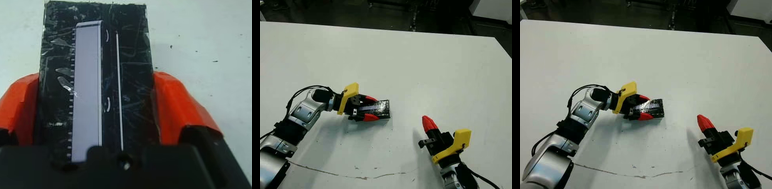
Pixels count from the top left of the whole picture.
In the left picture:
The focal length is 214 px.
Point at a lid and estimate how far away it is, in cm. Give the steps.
Position in the image: (97, 80)
Opposite edges: (39, 81), (153, 86)
Span in the image = √((153 - 39)² + (86 - 81)²) = 114 px
Physical span ≈ 5.9 cm
Distance = focal length · physical span / span in the image = 214 · 5.9 / 114 = 11.1 cm
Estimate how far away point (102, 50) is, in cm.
11.6
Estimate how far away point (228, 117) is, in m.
0.125
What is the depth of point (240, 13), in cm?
16.8
